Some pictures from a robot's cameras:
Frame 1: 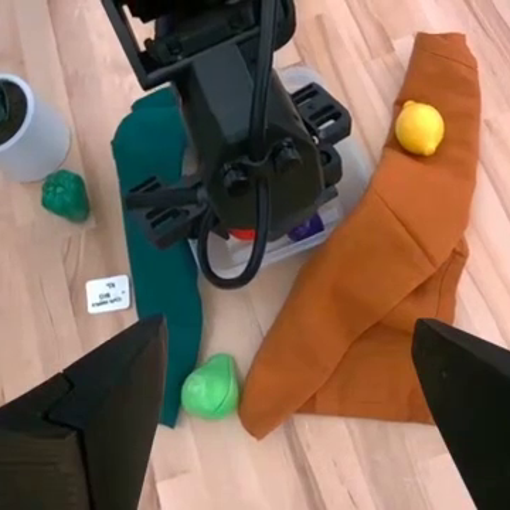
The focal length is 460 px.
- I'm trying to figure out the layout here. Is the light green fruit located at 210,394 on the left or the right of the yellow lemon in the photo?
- Left.
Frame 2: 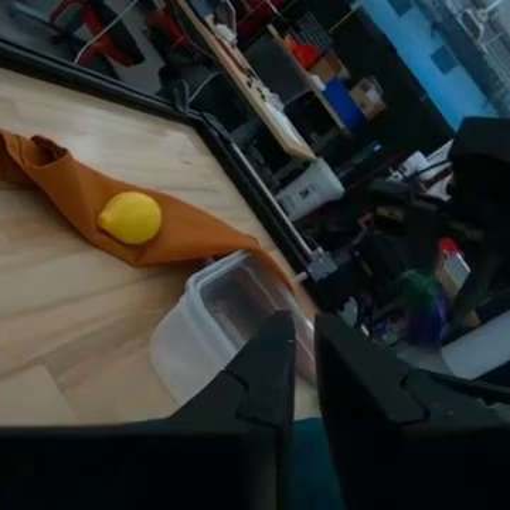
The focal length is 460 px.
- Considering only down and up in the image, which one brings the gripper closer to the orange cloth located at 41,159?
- Up.
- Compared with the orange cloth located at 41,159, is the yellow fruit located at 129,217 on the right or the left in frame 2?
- Right.
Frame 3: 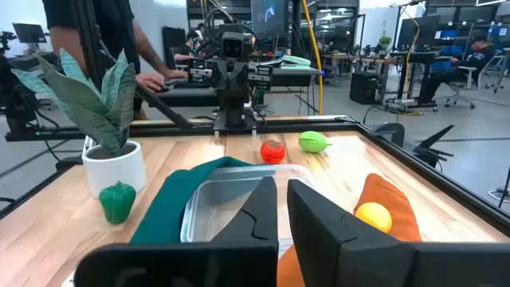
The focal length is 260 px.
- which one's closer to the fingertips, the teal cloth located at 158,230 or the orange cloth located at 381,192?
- The teal cloth.
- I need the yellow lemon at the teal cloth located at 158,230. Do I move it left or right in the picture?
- Left.
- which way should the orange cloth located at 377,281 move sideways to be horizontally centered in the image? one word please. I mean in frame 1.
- Left.
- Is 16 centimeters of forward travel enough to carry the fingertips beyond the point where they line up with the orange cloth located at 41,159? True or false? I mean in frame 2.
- False.
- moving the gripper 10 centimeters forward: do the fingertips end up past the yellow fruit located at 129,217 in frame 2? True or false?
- False.
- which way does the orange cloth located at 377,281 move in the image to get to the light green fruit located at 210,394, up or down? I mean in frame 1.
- Down.
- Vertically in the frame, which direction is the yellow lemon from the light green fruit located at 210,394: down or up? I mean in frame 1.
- Up.
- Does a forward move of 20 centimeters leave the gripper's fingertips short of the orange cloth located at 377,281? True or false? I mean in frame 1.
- True.
